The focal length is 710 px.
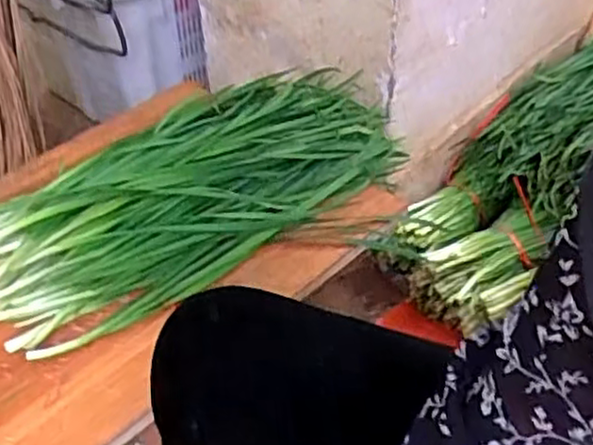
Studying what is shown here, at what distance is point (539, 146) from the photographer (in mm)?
1010

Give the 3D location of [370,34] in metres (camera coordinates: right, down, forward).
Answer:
(0.091, -0.230, 0.875)

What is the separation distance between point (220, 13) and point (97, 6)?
16.9 cm

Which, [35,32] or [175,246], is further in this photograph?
[35,32]

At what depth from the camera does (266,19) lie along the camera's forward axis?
0.946 meters

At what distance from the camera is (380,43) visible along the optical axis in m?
0.876

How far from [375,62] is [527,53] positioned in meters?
0.336

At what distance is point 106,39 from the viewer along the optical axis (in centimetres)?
103.9

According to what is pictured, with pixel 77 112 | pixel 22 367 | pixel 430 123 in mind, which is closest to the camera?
pixel 22 367

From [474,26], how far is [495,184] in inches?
8.57

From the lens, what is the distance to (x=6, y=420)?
1.899 feet

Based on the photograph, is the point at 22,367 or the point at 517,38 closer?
the point at 22,367

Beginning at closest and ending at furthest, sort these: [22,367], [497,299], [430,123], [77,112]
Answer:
[22,367]
[497,299]
[430,123]
[77,112]

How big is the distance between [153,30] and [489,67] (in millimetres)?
498

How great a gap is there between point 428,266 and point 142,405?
46.0cm

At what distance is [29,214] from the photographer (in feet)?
2.056

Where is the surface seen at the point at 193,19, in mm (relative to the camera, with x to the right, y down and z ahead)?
(-159, -313, 1098)

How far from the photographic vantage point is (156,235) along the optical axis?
0.661 m

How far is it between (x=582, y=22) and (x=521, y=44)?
202 mm

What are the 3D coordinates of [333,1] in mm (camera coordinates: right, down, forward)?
(44, -267, 863)

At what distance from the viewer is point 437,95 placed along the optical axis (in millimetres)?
983

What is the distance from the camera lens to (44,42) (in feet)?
3.827
